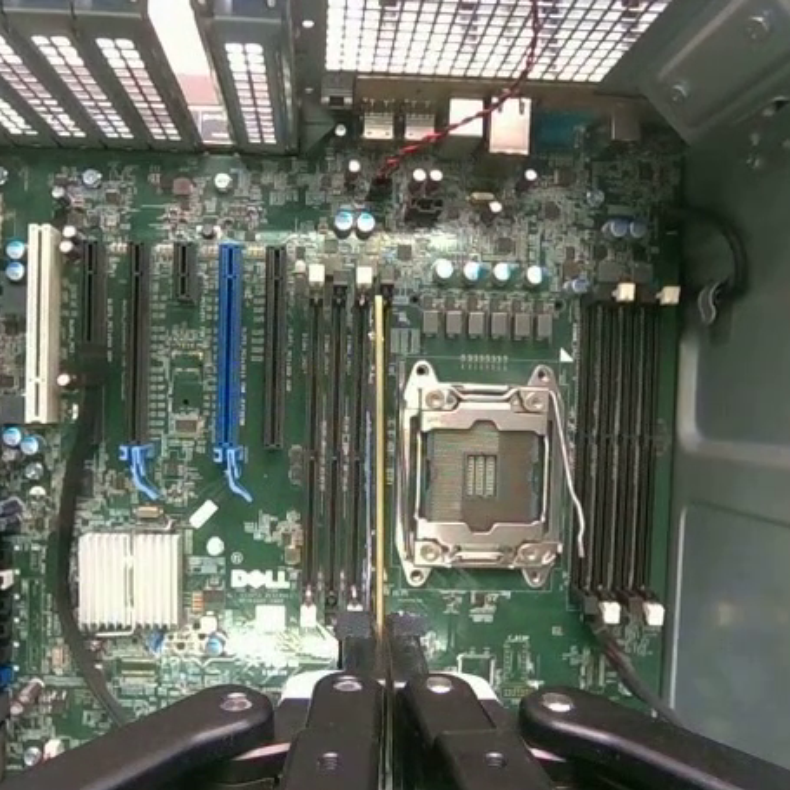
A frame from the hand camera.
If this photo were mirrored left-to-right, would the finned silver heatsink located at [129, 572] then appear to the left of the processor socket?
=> no
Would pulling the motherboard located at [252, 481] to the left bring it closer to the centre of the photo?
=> no
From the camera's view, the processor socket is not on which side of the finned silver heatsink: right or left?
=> left
